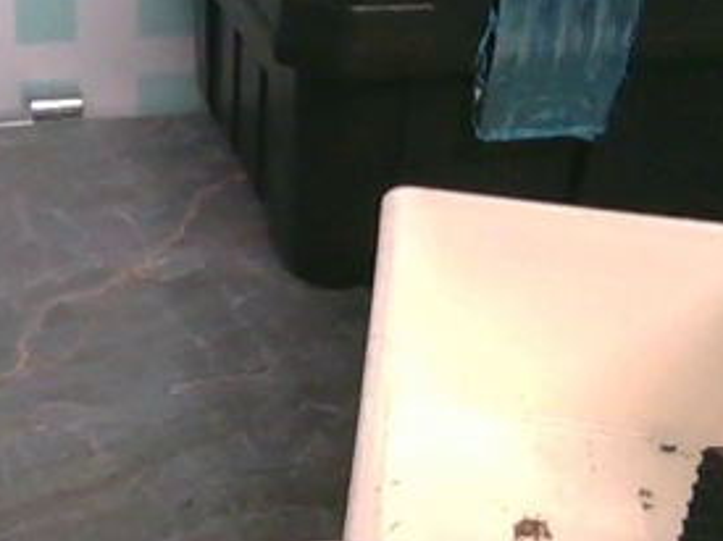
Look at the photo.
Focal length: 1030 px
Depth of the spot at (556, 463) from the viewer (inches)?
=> 12.1 inches
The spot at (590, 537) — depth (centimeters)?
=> 28.5 centimeters
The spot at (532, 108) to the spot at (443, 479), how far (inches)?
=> 4.8 inches
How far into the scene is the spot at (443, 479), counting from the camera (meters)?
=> 0.297 meters
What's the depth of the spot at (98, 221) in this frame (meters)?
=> 0.402 meters
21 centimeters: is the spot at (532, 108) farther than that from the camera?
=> yes
